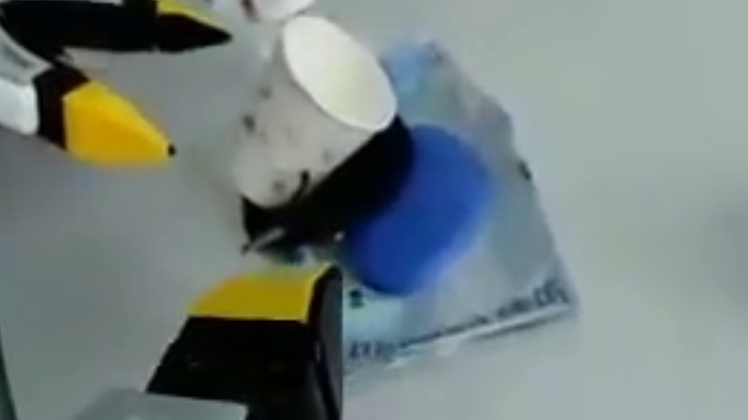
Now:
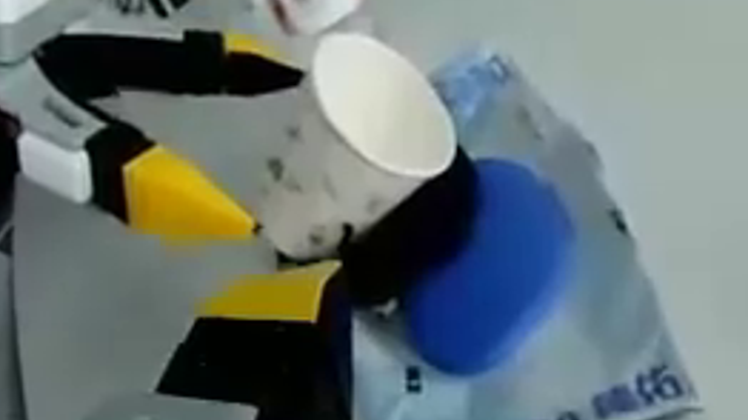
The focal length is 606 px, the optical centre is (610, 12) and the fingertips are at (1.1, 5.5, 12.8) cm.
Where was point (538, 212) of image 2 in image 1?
[462, 168]
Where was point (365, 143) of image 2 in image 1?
[326, 101]
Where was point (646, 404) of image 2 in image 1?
[539, 308]
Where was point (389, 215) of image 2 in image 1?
[341, 166]
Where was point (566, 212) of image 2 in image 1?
[484, 167]
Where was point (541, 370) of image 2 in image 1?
[458, 288]
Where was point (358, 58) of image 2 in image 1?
[320, 36]
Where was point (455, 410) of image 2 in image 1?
[389, 320]
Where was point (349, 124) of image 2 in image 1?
[314, 87]
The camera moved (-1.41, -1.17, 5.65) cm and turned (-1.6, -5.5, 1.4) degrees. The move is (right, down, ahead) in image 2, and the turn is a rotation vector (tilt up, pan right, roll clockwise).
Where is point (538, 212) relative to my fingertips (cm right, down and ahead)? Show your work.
Match in image 1: (462, 168)
Lens distortion: small
Corrected for the turn = (462, 168) rotated by (1.6, 5.5, -1.4) degrees = (527, 150)
Disparity in y = 150 − 212 = -62 px
Pixels from centre = 150 − 12 = 138 px
Depth = (focal length × move down − pixels from centre × move ahead) / disparity = (606 × (-1.17) − 138 × 5.65) / (-62) = (-709.02 − 779.7) / (-62) = -1488.72 / (-62) = 24.0 cm
Right of the camera ≈ -3.0 cm
Down from the camera ≈ 8.3 cm
From the fingertips = (right, down, depth) − fingertips = (-3.0, 8.3, 24.0) − (1.1, 5.5, 12.8) = (-4.1, 2.8, 11.2) cm
Would the fingertips close on that exact spot? no
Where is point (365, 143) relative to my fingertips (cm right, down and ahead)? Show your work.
Match in image 1: (326, 101)
Lens distortion: large, but it mostly cancels out here
Corrected for the turn = (326, 101) rotated by (1.6, 5.5, -1.4) degrees = (397, 87)
Disparity in y = 87 − 143 = -56 px
Pixels from centre = 87 − 12 = 75 px
Depth = (focal length × move down − pixels from centre × move ahead) / disparity = (606 × (-1.17) − 75 × 5.65) / (-56) = (-709.02 − 423.75) / (-56) = -1132.77 / (-56) = 20.2 cm
Right of the camera ≈ -8.8 cm
Down from the camera ≈ 4.7 cm
From the fingertips = (right, down, depth) − fingertips = (-8.8, 4.7, 20.2) − (1.1, 5.5, 12.8) = (-9.9, -0.8, 7.4) cm
Would the fingertips close on that exact spot? no
